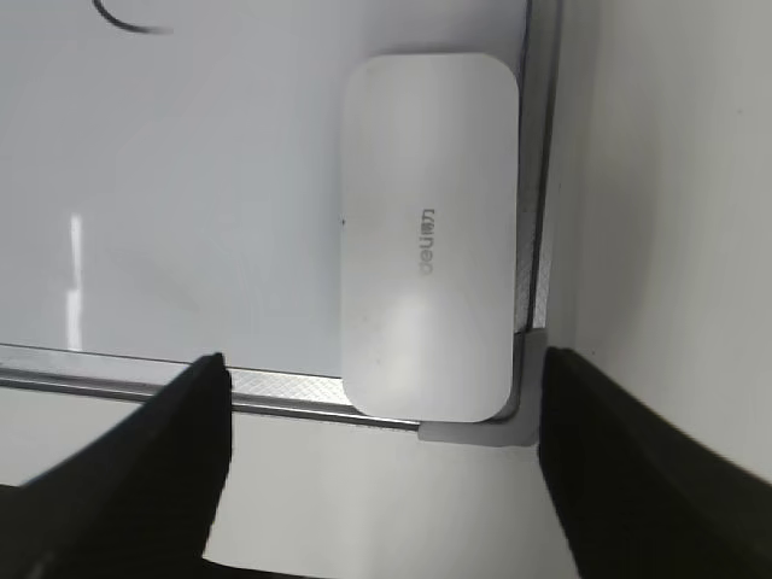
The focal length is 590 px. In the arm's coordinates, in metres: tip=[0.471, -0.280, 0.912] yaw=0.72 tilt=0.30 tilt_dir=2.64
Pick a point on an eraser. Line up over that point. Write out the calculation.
Eraser: pixel (422, 230)
Spot straight below the gripper: (406, 293)
Offset right in the image: about 0.006 m
Offset up in the image: about 0.024 m
Image right, in the arm's axes = (cos(yaw), sin(yaw)) = (cos(0.72), sin(0.72)) = (0.752, 0.659)
Image up, in the arm's axes = (-sin(yaw), cos(yaw)) = (-0.659, 0.752)
Move = offset right * image right + offset up * image up = 0.006 * (0.752, 0.659) + 0.024 * (-0.659, 0.752) = (-0.011, 0.022) m
New position = tip + move = (0.471, -0.280) + (-0.011, 0.022) = (0.460, -0.258) m
Length of the move = sqrt((-0.011)^2 + 0.022^2) = 0.025 m
Already lined up (within 0.02 m)? 0.025 >= 0.02, so no
